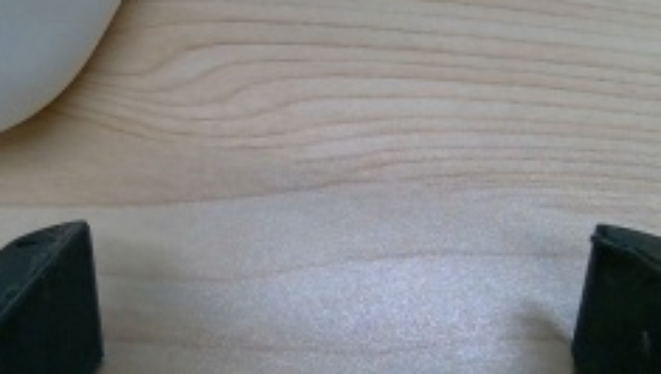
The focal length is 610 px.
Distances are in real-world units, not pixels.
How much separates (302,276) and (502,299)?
35 millimetres

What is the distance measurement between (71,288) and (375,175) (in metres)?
0.06

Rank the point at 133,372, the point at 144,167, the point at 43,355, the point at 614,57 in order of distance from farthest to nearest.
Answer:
1. the point at 614,57
2. the point at 144,167
3. the point at 133,372
4. the point at 43,355

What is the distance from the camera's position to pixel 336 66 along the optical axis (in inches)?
5.22

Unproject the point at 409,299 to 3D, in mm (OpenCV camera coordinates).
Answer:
(13, 19, 105)

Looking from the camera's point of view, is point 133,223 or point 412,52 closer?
point 133,223

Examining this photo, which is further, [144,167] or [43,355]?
[144,167]

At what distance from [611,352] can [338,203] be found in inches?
2.03

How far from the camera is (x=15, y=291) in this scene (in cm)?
6.7

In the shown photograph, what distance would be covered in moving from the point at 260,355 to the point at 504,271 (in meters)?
0.04

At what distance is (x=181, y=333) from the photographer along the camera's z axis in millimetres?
99

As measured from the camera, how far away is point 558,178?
12.1cm

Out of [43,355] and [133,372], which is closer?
[43,355]

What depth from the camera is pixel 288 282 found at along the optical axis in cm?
10.5

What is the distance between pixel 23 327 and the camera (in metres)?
0.07

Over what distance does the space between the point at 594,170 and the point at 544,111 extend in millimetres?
16

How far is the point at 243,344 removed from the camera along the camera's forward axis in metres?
0.10

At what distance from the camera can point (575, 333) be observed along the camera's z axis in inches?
4.06

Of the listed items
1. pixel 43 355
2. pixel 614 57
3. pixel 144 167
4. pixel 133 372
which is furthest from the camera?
pixel 614 57

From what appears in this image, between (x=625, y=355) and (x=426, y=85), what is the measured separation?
2.71 inches

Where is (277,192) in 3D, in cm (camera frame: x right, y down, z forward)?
(-1.0, 0.1, 11.5)

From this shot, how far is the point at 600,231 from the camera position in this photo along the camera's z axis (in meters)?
0.09

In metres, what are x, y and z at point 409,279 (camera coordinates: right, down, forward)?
(0.014, 0.016, 0.107)
